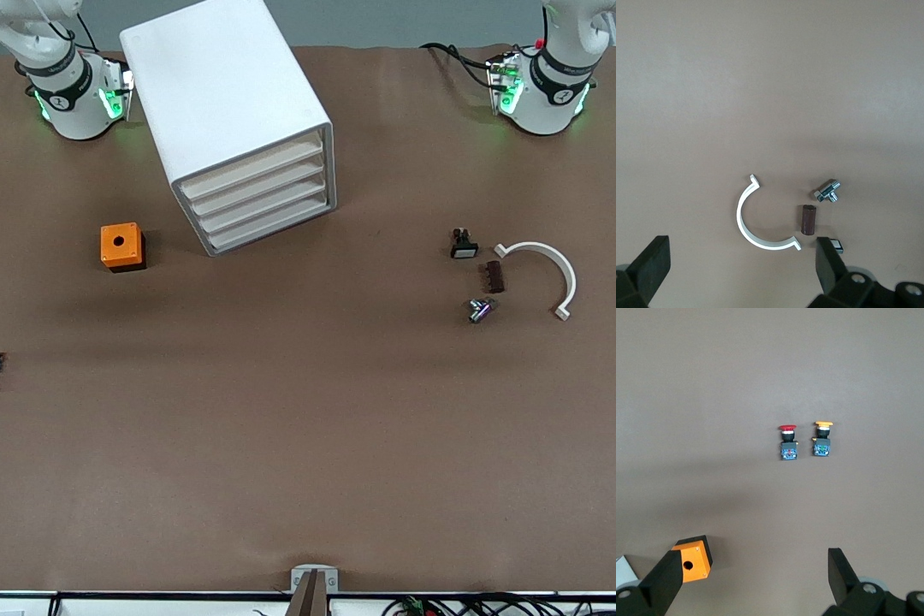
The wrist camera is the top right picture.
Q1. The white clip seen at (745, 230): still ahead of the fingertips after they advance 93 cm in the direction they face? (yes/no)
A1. No.

